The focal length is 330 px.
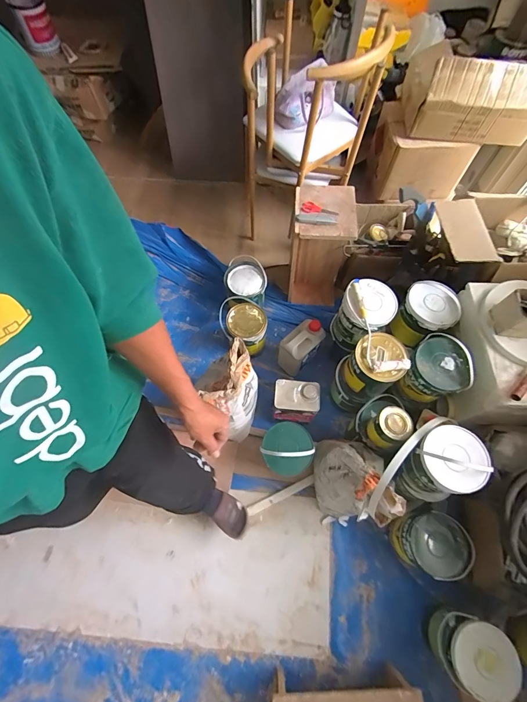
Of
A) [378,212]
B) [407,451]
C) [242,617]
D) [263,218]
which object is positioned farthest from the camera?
[263,218]

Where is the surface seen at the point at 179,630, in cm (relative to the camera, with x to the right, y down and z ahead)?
(-30.3, 101.2, 119.8)

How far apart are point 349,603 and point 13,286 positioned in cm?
144.7

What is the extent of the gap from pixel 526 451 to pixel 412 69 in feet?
5.135

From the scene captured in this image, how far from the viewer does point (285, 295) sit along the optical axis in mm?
1769

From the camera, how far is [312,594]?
3.983 feet

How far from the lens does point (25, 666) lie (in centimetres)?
119.6

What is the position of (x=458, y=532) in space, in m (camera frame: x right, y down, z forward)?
(0.621, 0.577, 1.054)

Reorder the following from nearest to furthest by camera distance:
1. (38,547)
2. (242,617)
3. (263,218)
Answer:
(242,617) → (38,547) → (263,218)

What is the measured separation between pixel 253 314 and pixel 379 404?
0.599 m

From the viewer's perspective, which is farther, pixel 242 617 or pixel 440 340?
pixel 242 617

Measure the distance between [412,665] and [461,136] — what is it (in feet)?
6.303

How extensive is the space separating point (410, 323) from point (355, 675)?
117.7 cm

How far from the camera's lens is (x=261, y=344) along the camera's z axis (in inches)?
65.64

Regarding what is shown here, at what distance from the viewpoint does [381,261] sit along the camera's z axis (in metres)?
1.456

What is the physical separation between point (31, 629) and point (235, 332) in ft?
4.397

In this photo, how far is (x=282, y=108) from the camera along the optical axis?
4.560 feet

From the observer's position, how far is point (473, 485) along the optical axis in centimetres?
86.6

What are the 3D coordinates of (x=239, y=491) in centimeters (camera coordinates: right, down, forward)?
(-9.2, 55.2, 129.9)

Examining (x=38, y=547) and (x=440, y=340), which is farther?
(x=38, y=547)

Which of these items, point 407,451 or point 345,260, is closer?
point 407,451

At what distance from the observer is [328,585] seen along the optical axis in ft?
4.035

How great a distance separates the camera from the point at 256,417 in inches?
57.55
